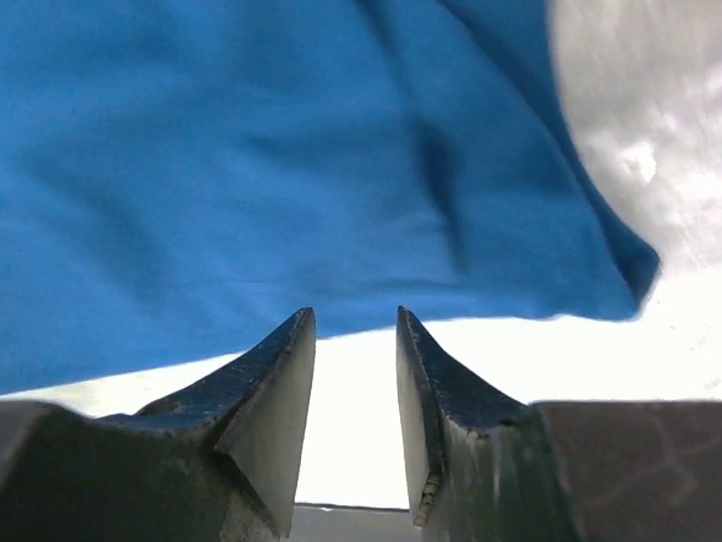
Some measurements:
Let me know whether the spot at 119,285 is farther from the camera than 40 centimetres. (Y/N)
N
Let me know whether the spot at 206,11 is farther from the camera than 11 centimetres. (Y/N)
Y
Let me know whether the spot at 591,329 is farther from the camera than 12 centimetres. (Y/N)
Y
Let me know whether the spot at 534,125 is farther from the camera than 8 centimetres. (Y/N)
Y
